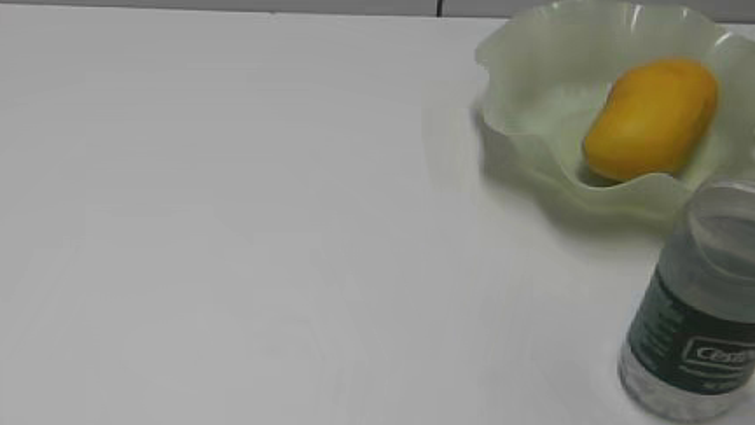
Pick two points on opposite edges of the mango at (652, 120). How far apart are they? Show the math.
Physical size ≈ 6.1 cm
Edges: (608, 97), (696, 144)
Size in pixels = √((696 - 608)² + (144 - 97)²) = 100 px
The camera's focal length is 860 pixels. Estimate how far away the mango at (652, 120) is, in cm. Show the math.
Depth = focal length · physical size / size in pixels = 860 · 6.1 / 100 = 52.5 cm
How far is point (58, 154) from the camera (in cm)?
57.0
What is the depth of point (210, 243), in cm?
51.4
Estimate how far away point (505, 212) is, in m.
0.540
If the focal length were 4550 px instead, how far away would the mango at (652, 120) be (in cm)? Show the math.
Depth = focal length · physical size / size in pixels = 4550 · 6.1 / 100 = 277.6 cm
